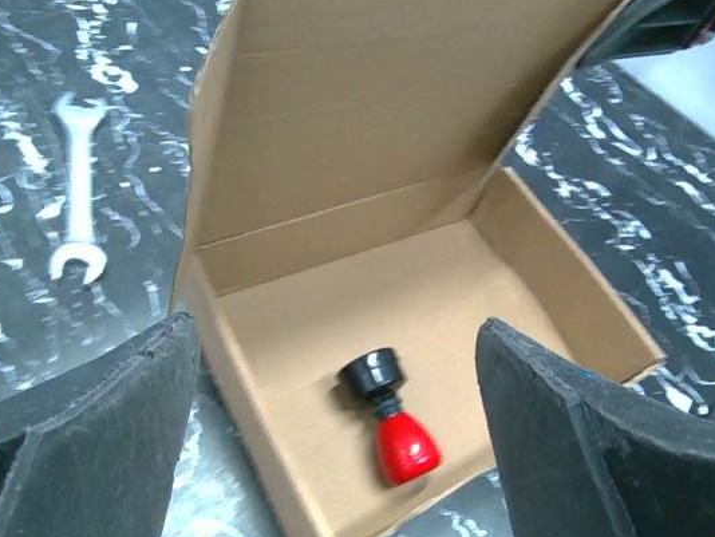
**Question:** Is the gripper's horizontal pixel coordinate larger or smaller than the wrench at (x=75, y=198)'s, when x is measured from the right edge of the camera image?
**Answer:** Smaller

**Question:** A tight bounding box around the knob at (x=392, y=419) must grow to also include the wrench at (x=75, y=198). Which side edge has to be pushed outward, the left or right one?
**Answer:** Left

